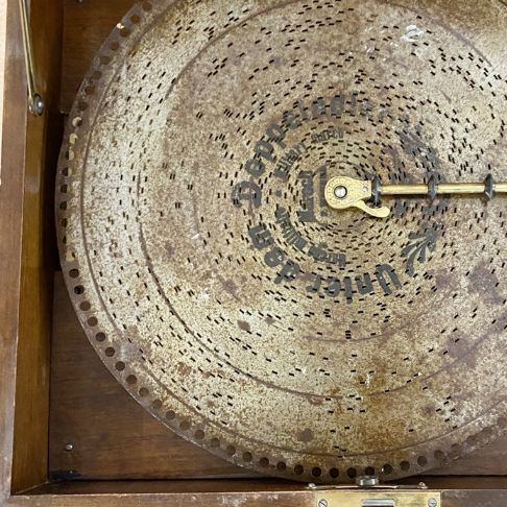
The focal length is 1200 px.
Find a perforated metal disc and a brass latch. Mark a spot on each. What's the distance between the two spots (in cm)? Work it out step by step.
Perforated metal disc: pixel (299, 268), depth ≈ 85.1 cm
Brass latch: pixel (376, 499), depth ≈ 79.3 cm
Gap in the image plane ≈ 15.8 cm
Depth gap = 85.1 − 79.3 = 5.8 cm
Distance = √(gap in the image plane² + depth gap²) = √(15.8² + 5.8²) = 16.8 cm
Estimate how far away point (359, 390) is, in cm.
83.8
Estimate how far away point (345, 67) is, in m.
0.861
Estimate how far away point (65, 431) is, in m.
0.863
